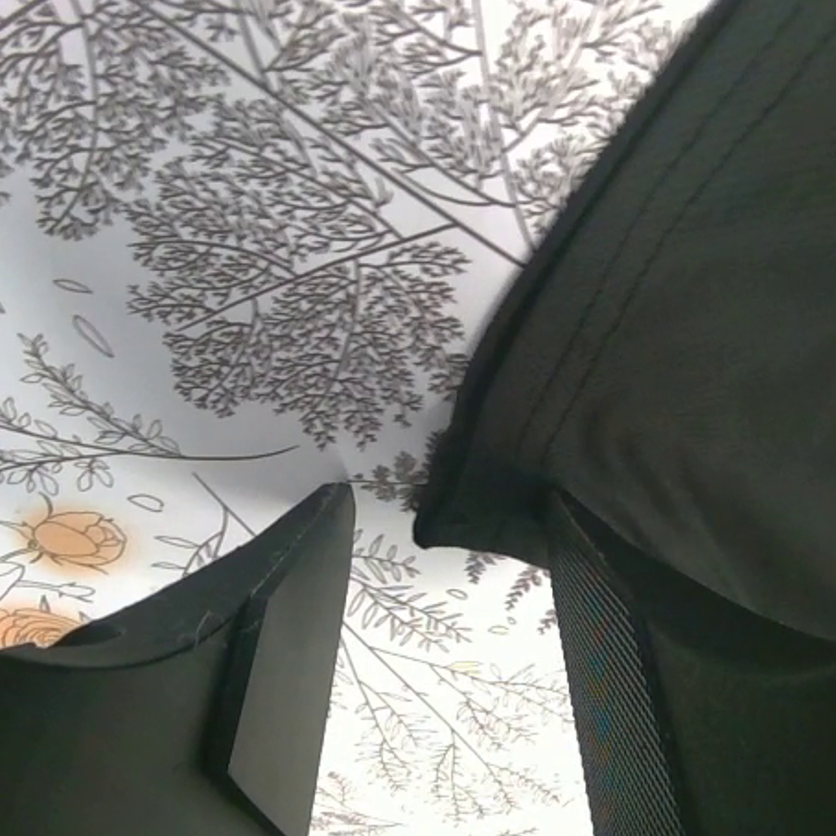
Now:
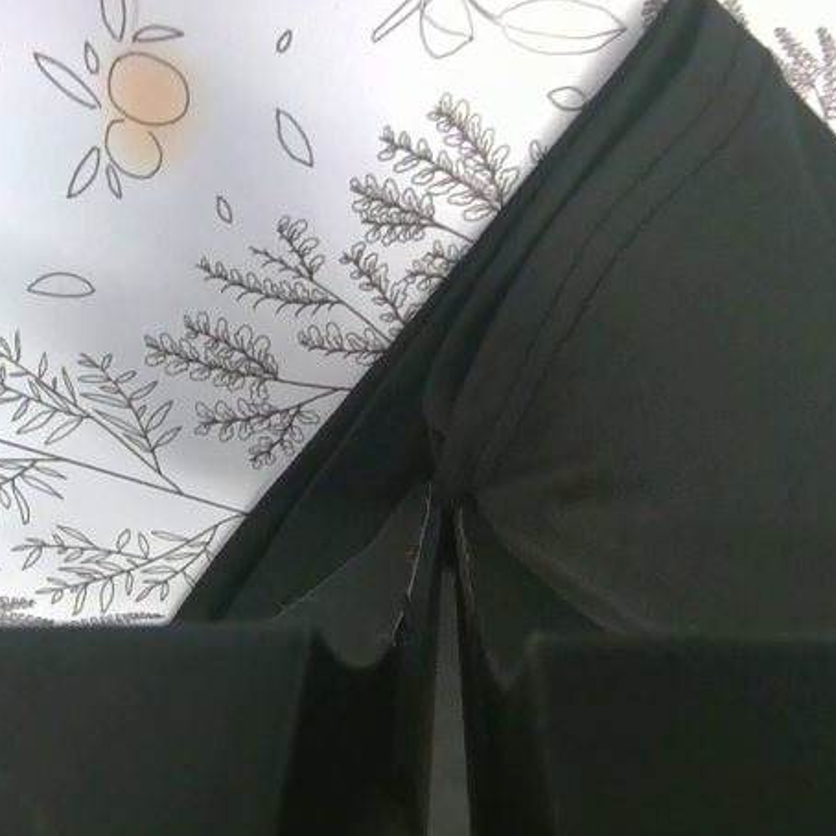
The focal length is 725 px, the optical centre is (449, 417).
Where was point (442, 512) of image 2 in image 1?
on the gripper
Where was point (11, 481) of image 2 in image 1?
out of view
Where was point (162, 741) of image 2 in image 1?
on the gripper
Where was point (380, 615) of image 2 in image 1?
on the gripper
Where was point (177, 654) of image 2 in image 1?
on the gripper
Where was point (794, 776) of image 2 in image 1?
on the gripper
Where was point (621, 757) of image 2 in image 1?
on the gripper
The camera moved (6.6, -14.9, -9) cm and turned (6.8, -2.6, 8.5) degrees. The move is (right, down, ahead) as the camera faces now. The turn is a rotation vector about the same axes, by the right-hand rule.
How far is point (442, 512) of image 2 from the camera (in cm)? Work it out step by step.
Match in image 1: it moves with the camera, so can't triangulate
Depth by eye ~ 12.9 cm
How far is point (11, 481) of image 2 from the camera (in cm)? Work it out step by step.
Match in image 1: out of view, so can't triangulate
Depth by eye ~ 14.8 cm
